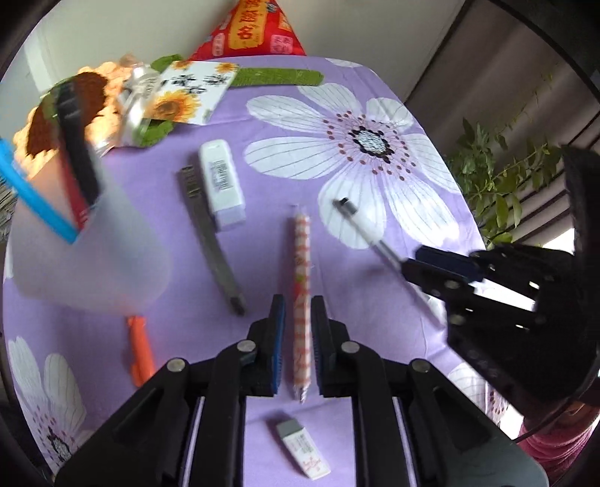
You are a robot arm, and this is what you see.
Is the gap between the camera and the orange-and-white checked pen at (302, 292) smaller than 8 centimetres? (yes/no) Answer: no
Please tell me the depth of the grey metal utility knife at (210, 239) as seen from the camera. Report lengths in centimeters. Roughly is fine. Write numbers in words. Answer: fifteen centimetres
which is deeper the orange marker at (140, 348) or the point at (407, 118) Answer: the point at (407, 118)
Tell me the distance from the camera to the point at (381, 368). Report lengths in centimeters. Roughly is fine. Write numbers in words. Answer: six centimetres
distance camera the point at (203, 379)
Report lengths in centimeters. Roughly is fine. Write numbers in words. Answer: six centimetres
Work out which of the point at (442, 197) and the point at (373, 254) is closer to the camera. Answer: the point at (373, 254)
From where this photo was taken, how far away is the point at (292, 158)? Report lengths in centimeters. Roughly is fine. Write numbers in words. Answer: nineteen centimetres
